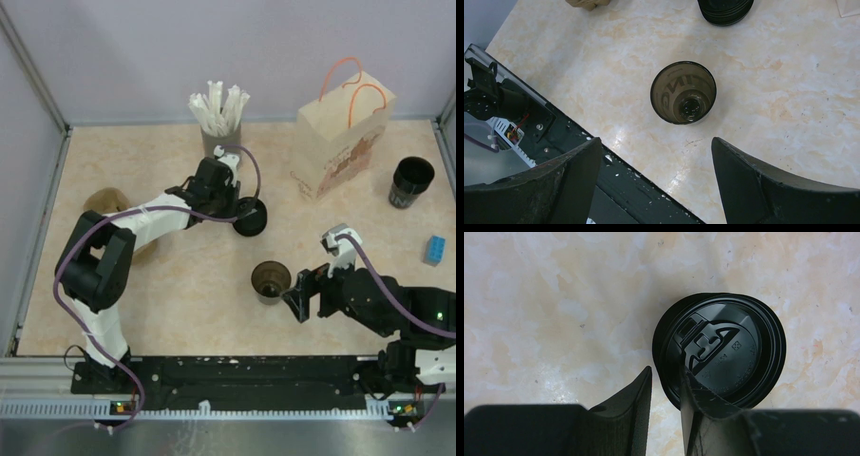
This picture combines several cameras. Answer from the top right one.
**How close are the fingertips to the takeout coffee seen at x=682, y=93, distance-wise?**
21.2 cm.

